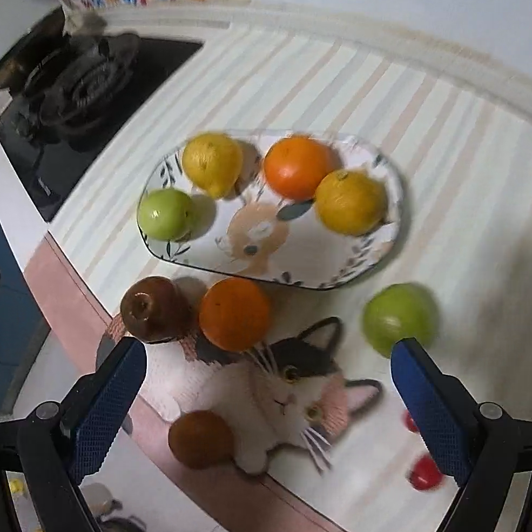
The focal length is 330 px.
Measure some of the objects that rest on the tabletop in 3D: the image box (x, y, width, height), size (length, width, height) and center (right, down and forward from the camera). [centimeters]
green apple: [137, 188, 56, 53], [5.1, 4.4, 6.0], [-9.4, -4.4, 33.1] cm

